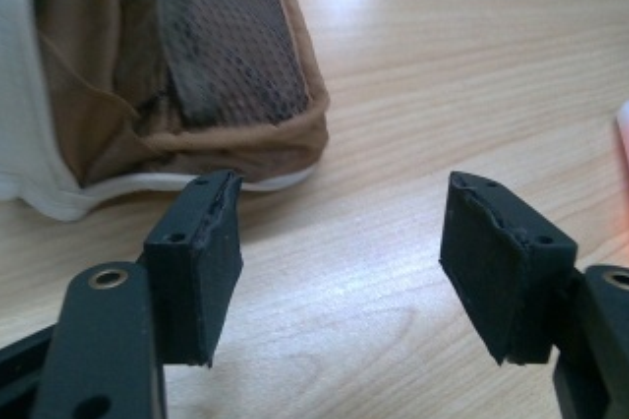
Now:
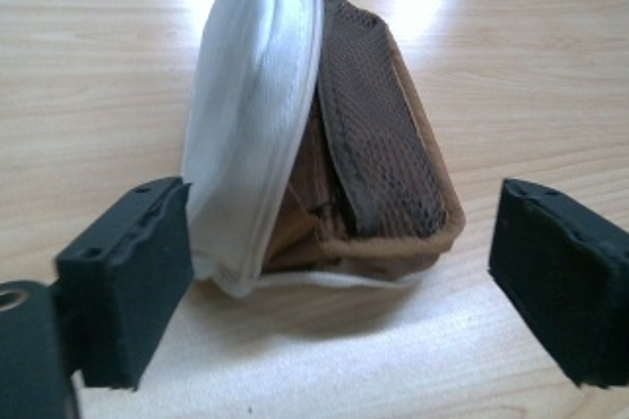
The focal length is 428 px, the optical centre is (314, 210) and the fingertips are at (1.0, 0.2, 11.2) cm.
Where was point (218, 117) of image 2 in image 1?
out of view
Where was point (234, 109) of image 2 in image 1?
out of view
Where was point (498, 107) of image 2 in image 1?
[401, 10]
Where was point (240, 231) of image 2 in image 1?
[14, 119]
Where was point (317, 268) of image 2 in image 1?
[145, 169]
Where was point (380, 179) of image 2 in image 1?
[219, 60]
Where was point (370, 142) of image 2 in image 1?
[210, 22]
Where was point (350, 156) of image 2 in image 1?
[180, 35]
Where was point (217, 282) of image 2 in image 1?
[29, 201]
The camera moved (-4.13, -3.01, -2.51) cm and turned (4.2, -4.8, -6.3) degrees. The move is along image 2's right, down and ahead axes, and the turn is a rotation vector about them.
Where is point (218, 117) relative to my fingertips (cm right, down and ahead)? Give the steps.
In image 1: out of view, so can't triangulate
Estimated depth ≈ 13.6 cm
Right of the camera = (x - centre x) · depth / focal length = (218 - 314) · 13.6 / 428 = -3.1 cm
Down from the camera = (y - centre y) · depth / focal length = (117 - 210) · 13.6 / 428 = -3.0 cm
From the fingertips = (right, down, depth) - fingertips = (-3.1, -3.0, 13.6) - (1.0, 0.2, 11.2) = (-4.1, -3.2, 2.4) cm
Would closing now pinch that exact spot? no
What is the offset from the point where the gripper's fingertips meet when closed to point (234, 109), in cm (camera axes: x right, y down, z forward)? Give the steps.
In image 1: out of view, so can't triangulate
Estimated depth ≈ 12.1 cm
Right of the camera = (x - centre x) · depth / focal length = (234 - 314) · 12.1 / 428 = -2.3 cm
Down from the camera = (y - centre y) · depth / focal length = (109 - 210) · 12.1 / 428 = -2.9 cm
From the fingertips = (right, down, depth) - fingertips = (-2.3, -2.9, 12.1) - (1.0, 0.2, 11.2) = (-3.3, -3.1, 0.9) cm
Would closing now pinch that exact spot? no
